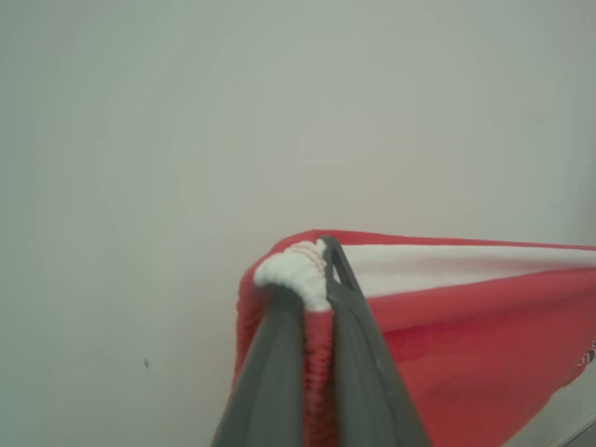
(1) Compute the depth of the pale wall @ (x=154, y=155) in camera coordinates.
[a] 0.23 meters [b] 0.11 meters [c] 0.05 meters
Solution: [a]
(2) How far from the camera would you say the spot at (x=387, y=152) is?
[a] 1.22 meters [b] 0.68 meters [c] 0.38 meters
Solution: [c]
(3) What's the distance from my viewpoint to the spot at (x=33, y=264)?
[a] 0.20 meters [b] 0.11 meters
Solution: [a]
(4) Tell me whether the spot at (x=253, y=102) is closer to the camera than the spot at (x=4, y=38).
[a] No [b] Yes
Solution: [a]
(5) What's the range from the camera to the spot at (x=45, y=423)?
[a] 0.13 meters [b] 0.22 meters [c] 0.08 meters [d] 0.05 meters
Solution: [b]
